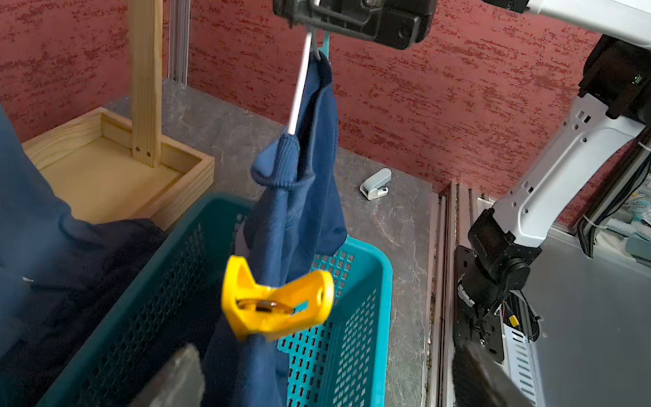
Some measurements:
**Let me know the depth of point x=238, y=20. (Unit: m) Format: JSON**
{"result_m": 0.827}

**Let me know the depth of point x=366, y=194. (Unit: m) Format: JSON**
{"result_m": 0.755}

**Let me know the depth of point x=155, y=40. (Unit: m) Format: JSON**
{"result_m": 0.524}

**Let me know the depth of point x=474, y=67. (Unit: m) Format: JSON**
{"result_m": 0.735}

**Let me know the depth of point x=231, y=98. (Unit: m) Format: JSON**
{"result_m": 0.946}

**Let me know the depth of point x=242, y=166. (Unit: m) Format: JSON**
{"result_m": 0.734}

